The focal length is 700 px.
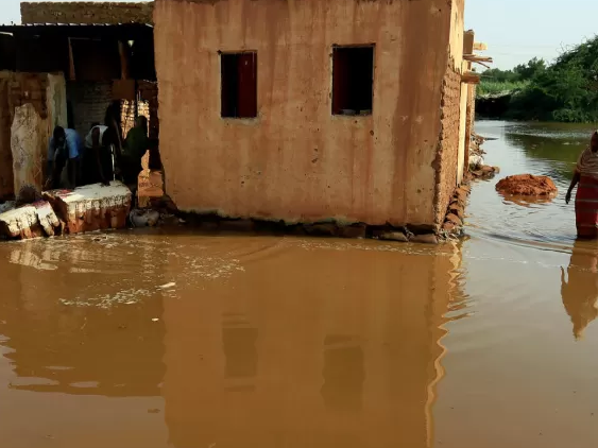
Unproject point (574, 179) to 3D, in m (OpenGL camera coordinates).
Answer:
(3.74, 0.59, -9.77)

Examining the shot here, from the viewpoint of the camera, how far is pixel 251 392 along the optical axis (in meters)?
4.56

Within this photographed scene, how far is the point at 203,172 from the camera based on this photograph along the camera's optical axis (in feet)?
32.8

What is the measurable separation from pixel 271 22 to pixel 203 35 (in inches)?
38.7

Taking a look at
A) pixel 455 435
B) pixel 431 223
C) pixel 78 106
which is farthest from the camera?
pixel 78 106

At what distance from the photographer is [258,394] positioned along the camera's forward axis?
453 cm

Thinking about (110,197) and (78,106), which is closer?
(110,197)

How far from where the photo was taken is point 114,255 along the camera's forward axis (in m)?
8.30

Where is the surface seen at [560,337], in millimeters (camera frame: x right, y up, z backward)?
(2113, -920, -5706)

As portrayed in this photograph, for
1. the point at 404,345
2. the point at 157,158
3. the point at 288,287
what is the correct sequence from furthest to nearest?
1. the point at 157,158
2. the point at 288,287
3. the point at 404,345

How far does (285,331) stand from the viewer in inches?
226

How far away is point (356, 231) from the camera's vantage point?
9.47 meters

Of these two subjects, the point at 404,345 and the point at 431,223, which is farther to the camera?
the point at 431,223

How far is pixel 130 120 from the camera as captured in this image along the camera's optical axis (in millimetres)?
14390

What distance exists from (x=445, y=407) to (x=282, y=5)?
253 inches

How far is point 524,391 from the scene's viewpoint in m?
4.61

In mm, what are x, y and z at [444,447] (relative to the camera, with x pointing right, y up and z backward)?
(812, -1249, -3863)

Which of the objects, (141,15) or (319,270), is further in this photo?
(141,15)

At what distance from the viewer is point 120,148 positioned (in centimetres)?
1117

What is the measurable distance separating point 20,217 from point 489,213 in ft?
24.5

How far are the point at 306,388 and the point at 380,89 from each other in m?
5.38

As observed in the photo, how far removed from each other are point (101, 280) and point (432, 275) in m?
3.54

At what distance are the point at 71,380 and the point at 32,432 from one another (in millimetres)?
770
